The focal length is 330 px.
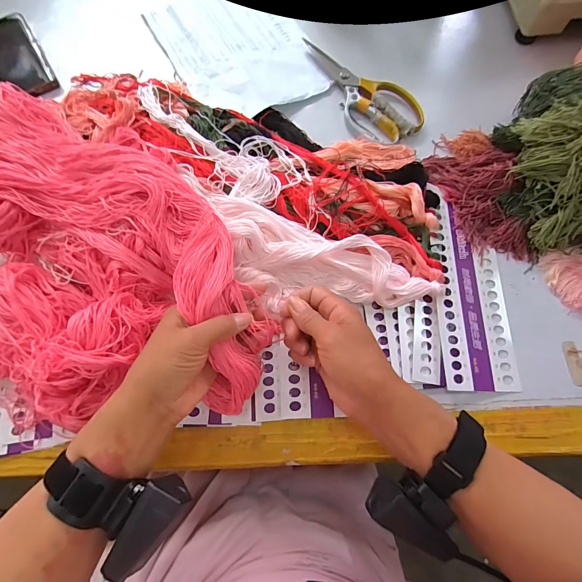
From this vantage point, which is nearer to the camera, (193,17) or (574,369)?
(574,369)

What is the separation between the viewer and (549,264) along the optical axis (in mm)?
388

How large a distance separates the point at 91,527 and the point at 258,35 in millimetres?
625

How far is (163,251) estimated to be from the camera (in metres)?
0.326

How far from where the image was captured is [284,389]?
0.348 meters

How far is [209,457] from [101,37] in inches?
24.74

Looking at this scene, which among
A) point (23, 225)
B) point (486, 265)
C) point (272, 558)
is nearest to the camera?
point (272, 558)

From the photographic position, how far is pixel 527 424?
13.30 inches

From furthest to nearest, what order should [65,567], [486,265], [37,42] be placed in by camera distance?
1. [37,42]
2. [486,265]
3. [65,567]

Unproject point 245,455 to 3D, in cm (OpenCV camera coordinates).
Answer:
(-4.6, 16.6, 33.4)

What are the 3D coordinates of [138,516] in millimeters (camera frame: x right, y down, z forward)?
(-111, 165, 242)

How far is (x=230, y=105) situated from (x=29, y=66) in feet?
1.016

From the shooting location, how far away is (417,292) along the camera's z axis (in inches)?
14.15

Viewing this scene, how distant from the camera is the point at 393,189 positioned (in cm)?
39.2

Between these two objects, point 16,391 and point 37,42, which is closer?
point 16,391

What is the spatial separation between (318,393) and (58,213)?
322 mm

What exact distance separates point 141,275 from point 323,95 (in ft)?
1.167

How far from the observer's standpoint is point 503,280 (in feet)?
1.280

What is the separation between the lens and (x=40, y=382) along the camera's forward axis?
29.1 centimetres

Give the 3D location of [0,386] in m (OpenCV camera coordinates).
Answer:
(-0.305, 0.100, 0.348)

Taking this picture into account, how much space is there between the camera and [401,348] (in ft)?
1.167

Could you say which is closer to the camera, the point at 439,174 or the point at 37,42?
the point at 439,174

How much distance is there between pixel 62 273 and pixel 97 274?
0.129 ft
